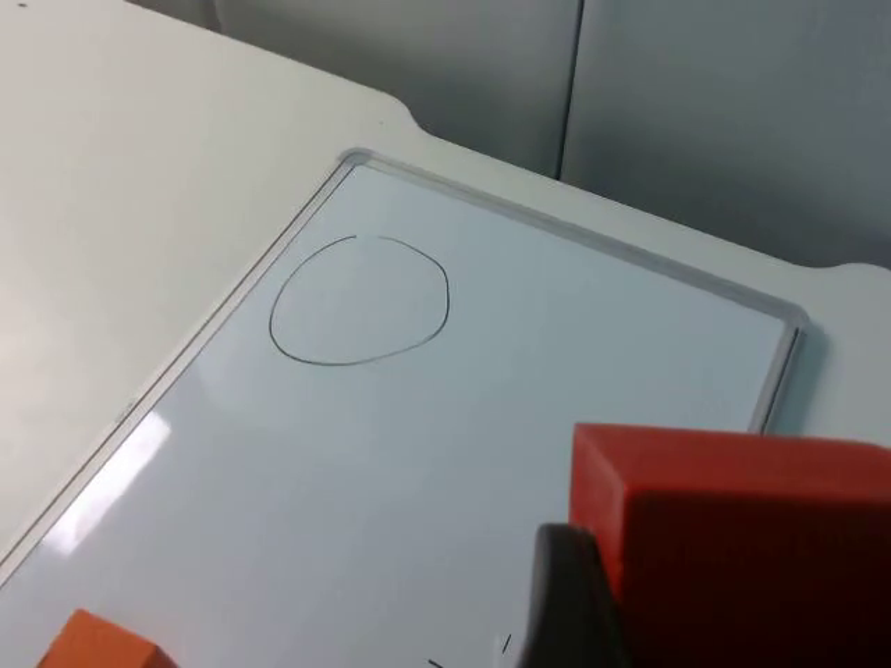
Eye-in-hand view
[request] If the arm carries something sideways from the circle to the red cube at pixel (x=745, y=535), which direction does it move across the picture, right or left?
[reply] Right.
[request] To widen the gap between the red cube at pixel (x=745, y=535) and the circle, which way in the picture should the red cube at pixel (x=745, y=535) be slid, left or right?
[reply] Right.
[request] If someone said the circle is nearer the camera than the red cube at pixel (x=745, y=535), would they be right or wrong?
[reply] Wrong.
